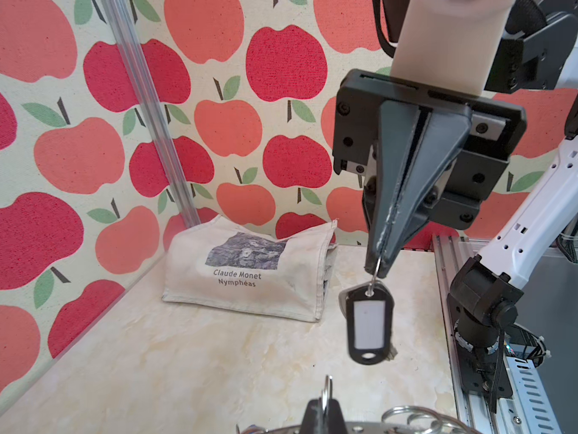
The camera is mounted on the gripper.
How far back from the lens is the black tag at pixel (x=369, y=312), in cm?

Somewhere near 12.7 cm.

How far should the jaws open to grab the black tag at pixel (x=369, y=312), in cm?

Best guess: 2.0 cm.

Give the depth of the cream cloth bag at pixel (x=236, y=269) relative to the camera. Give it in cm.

About 59.1 cm.

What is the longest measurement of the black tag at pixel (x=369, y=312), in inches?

Estimated 1.4 in.

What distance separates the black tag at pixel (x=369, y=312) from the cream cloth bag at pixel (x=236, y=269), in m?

Approximately 0.504 m.

